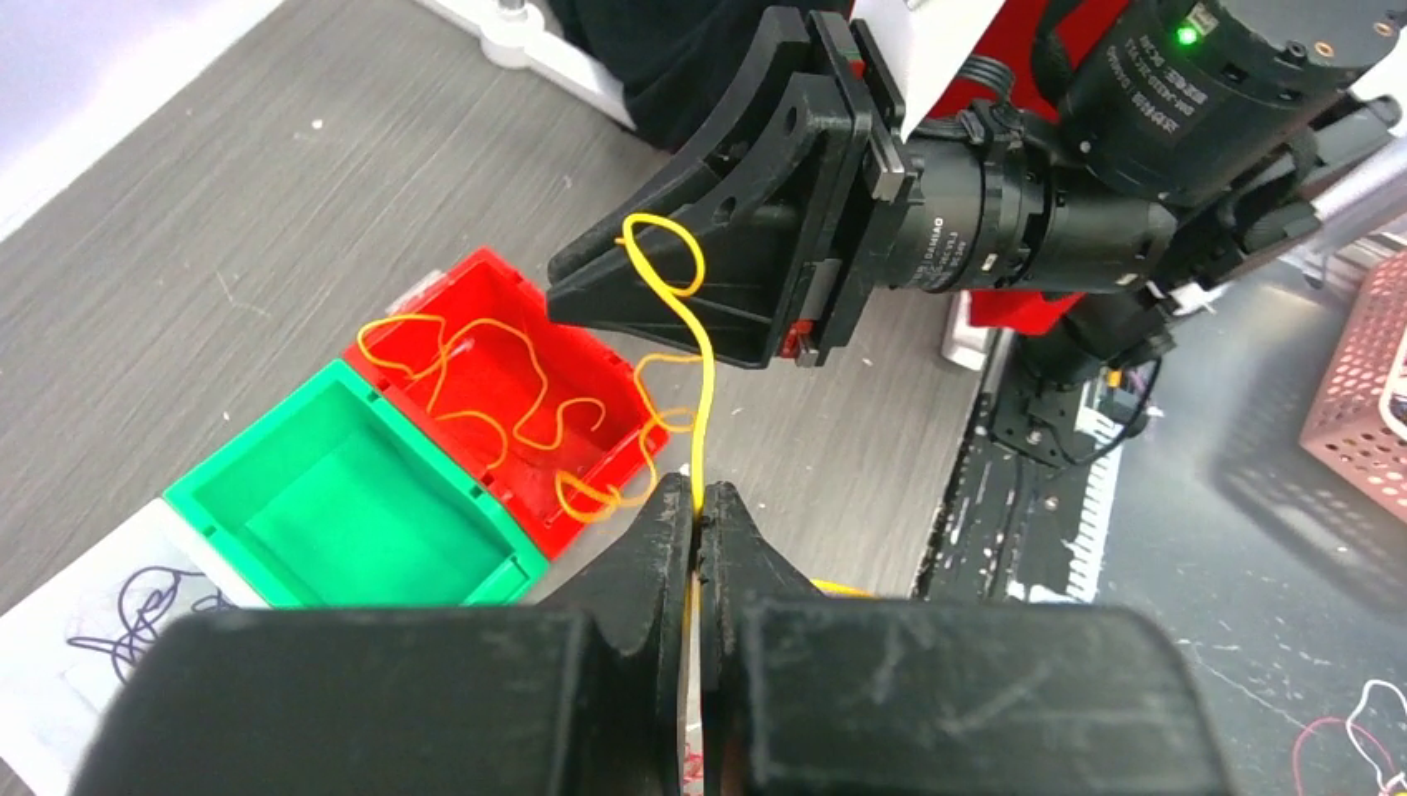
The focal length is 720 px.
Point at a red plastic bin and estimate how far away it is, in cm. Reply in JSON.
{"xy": [481, 291], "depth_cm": 50.2}
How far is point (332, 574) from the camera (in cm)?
46.3
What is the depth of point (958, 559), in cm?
54.9
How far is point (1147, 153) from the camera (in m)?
0.19
